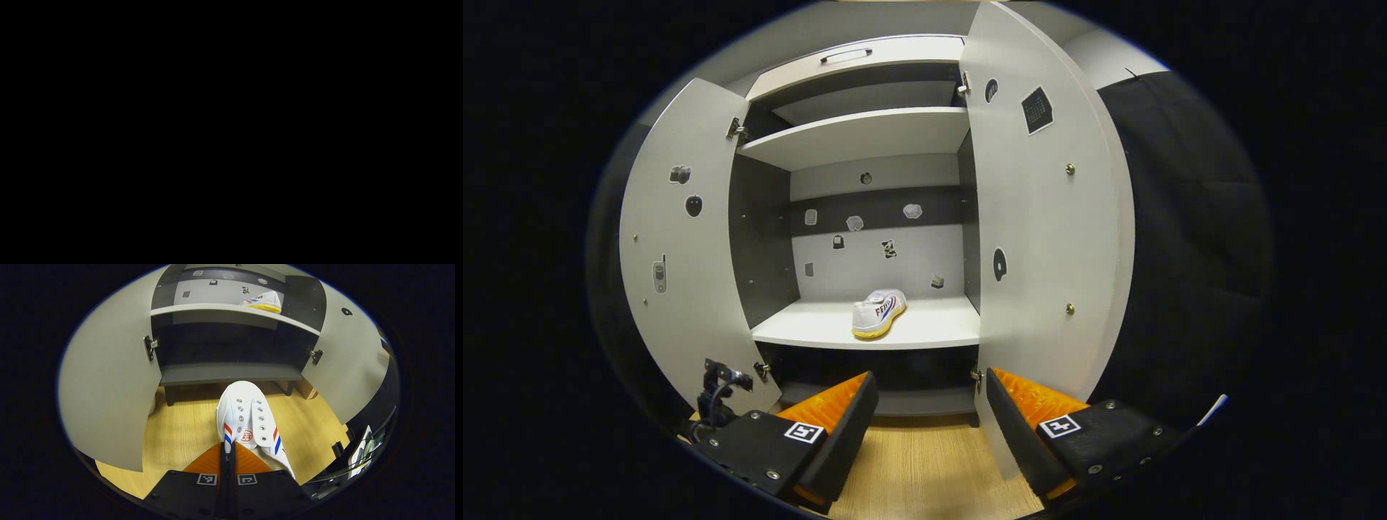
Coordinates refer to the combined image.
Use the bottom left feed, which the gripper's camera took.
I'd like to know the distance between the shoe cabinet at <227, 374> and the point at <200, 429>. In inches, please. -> ~7.3 in
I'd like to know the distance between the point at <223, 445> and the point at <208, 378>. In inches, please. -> ~7.7 in
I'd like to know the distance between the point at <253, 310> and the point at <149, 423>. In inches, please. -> ~16.1 in
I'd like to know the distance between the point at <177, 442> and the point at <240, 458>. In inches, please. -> ~8.9 in
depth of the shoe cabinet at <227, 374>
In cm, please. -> ~29.8 cm
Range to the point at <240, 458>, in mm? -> ~94 mm
